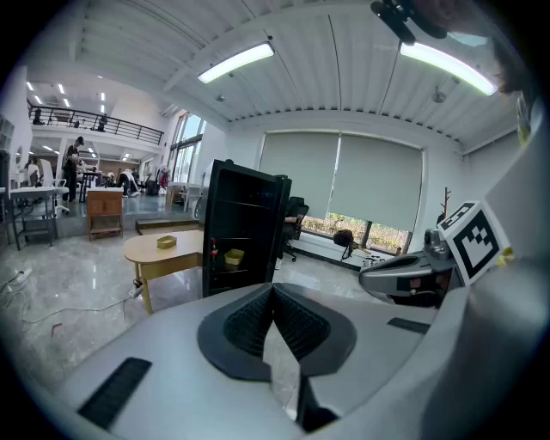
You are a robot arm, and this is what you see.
Question: Can you measure point (x=261, y=122) to point (x=318, y=120)?
Options: 0.9 feet | 4.2 feet | 2.0 feet | 0.4 feet
Answer: 4.2 feet

Question: Depth check: which is nearer the camera, point (x=339, y=136) or point (x=176, y=299)?
Options: point (x=176, y=299) | point (x=339, y=136)
Answer: point (x=176, y=299)

Question: Find the real distance, not the image one, between point (x=214, y=151) and point (x=339, y=136).
Options: 10.4 feet | 4.7 feet
Answer: 10.4 feet

Question: Can you tell how far point (x=253, y=107) is from the camera?
Options: 4.4 feet | 7.5 feet
Answer: 7.5 feet

Question: Point (x=286, y=103) from point (x=176, y=299), distance?
Options: 11.0 feet | 6.5 feet | 3.8 feet | 18.5 feet
Answer: 11.0 feet

Question: ok so point (x=286, y=103) and point (x=261, y=122), which one is further away from the camera in this shot
Options: point (x=286, y=103) | point (x=261, y=122)
Answer: point (x=261, y=122)

Question: Is point (x=318, y=120) set back farther from the camera than point (x=214, y=151)?
Options: Yes | No
Answer: No

